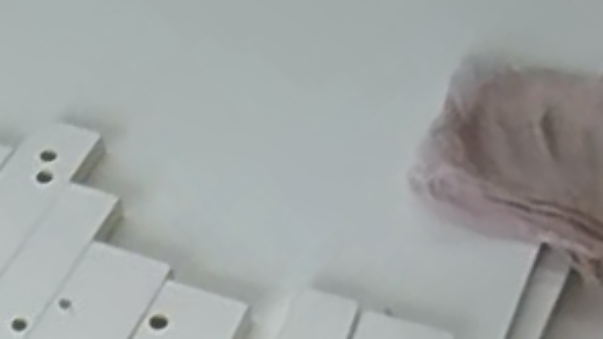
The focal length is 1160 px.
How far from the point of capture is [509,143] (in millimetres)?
810

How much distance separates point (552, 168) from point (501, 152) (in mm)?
36

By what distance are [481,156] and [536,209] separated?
2.32 inches

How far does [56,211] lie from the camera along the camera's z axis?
75.7 cm

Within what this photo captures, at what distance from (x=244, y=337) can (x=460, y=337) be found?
0.436 feet

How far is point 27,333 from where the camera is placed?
694mm

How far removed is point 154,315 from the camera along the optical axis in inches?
27.65

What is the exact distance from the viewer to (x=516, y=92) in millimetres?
832

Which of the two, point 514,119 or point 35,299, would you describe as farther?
point 514,119

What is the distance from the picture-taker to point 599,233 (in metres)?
0.774

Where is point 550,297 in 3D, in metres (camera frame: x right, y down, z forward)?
(0.160, 0.082, 0.751)

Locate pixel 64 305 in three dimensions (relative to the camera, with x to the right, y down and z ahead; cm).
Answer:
(-14.6, 8.3, 70.8)

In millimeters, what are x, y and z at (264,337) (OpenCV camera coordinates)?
(-22, 101, 693)

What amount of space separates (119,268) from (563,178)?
11.86 inches

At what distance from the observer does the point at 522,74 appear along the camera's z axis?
838 millimetres

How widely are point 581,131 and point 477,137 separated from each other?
7.4 cm

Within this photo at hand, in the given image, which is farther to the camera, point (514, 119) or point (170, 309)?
point (514, 119)

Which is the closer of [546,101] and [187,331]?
[187,331]

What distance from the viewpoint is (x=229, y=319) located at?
69.8cm

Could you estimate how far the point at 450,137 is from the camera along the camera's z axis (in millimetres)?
791

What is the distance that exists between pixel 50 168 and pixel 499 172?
30.4cm
